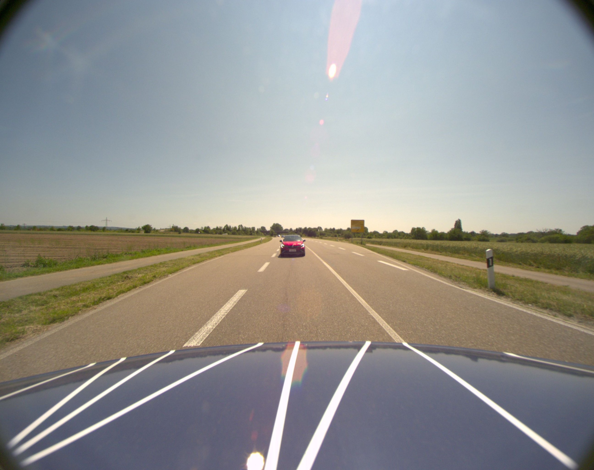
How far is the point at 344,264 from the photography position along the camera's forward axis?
11.4 meters

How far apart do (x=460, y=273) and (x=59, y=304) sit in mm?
14699

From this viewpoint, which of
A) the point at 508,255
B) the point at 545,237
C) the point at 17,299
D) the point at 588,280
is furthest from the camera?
the point at 545,237

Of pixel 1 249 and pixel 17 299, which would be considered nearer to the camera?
pixel 17 299

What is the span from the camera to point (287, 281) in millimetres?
7562

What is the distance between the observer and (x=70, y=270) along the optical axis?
1000 centimetres

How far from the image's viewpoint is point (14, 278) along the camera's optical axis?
7935mm

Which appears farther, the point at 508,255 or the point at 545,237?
the point at 545,237

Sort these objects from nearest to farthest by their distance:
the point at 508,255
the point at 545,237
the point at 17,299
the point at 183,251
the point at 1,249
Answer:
1. the point at 17,299
2. the point at 508,255
3. the point at 183,251
4. the point at 1,249
5. the point at 545,237

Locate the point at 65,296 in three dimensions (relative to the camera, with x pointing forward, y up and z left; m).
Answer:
(6.11, -1.72, 6.82)

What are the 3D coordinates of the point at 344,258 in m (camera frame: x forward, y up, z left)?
(13.70, -1.41, -3.06)

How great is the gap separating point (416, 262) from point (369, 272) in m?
5.14

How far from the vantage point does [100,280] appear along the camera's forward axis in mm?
8189

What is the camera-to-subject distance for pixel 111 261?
41.1ft

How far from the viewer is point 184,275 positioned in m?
9.27

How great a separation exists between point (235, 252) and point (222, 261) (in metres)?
6.73

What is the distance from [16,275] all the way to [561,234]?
4926 inches

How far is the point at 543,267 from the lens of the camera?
41.5ft

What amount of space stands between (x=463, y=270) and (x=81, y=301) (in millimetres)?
15742

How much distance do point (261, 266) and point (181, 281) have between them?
410 centimetres

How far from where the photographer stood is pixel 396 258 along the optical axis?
13.9m

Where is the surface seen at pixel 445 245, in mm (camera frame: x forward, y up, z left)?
(23762, -934, -16765)
